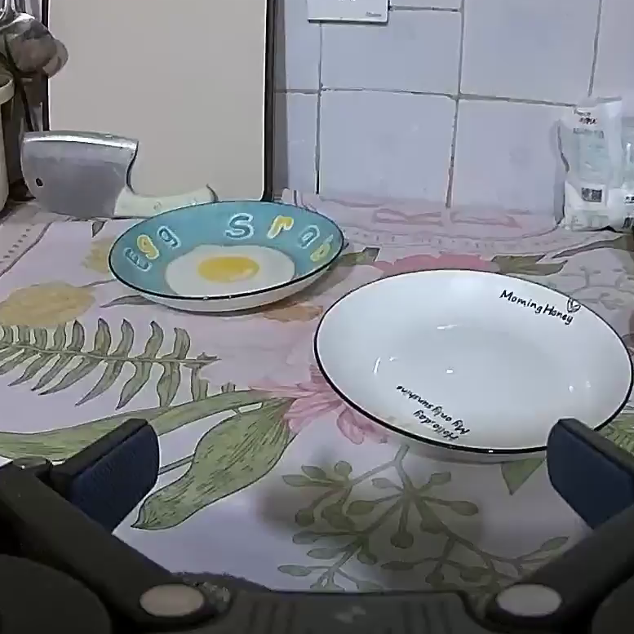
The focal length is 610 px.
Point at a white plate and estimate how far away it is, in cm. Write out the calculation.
Position in the image: (475, 363)
Edge pixels: (318, 324), (627, 396)
Span in pixels = √((627 − 318)² + (396 − 324)²) = 317 px
Real span ≈ 19.9 cm
Depth = focal length × real span ÷ span in pixels = 610 × 19.9 ÷ 317 = 38.3 cm
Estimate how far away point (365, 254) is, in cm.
57.1
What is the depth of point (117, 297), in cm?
48.8
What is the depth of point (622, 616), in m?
0.054
